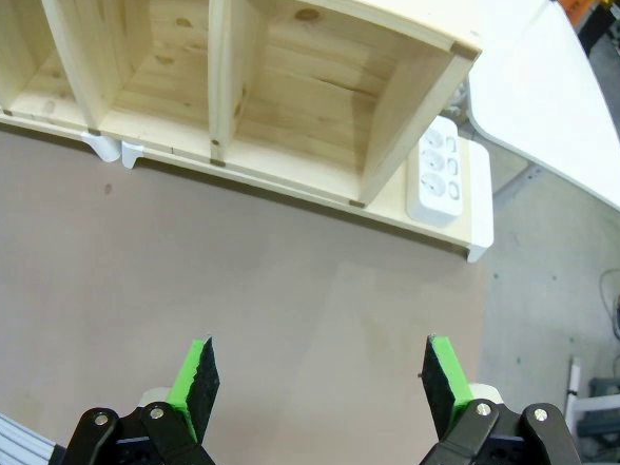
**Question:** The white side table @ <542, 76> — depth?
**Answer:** approx. 0.89 meters

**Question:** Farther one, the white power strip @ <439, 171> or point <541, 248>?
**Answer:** point <541, 248>

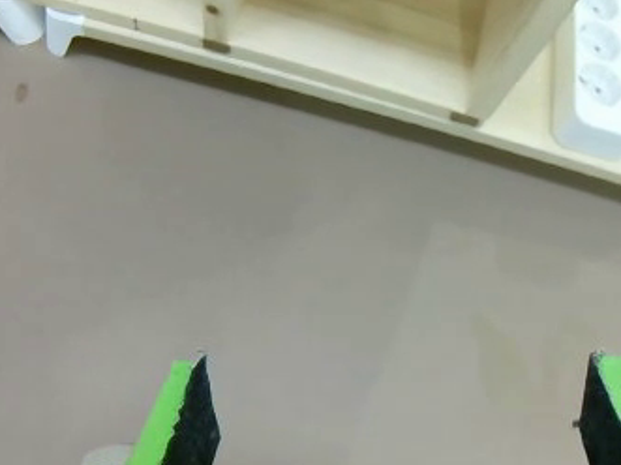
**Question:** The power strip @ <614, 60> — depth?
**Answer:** approx. 0.48 meters

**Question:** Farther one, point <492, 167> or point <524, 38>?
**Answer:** point <492, 167>

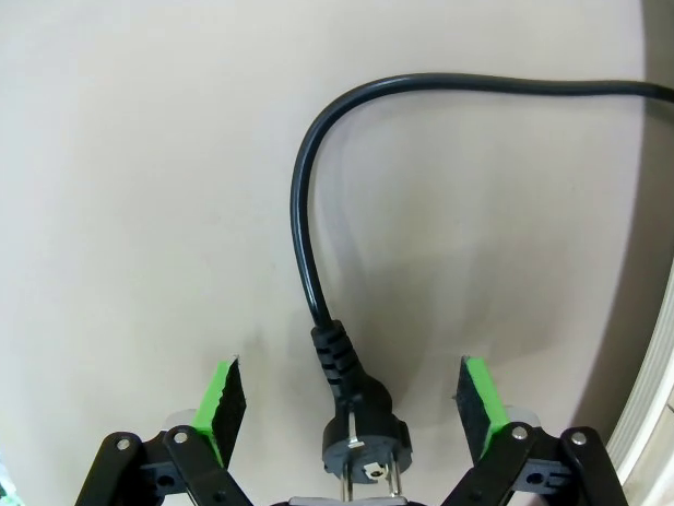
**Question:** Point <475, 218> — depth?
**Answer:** approx. 0.15 meters

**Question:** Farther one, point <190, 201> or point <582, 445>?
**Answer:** point <190, 201>

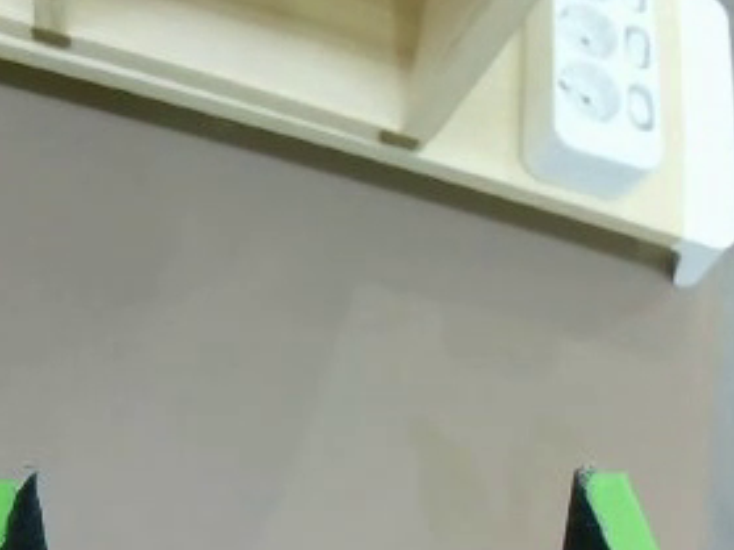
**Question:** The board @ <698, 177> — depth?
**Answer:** approx. 0.56 meters

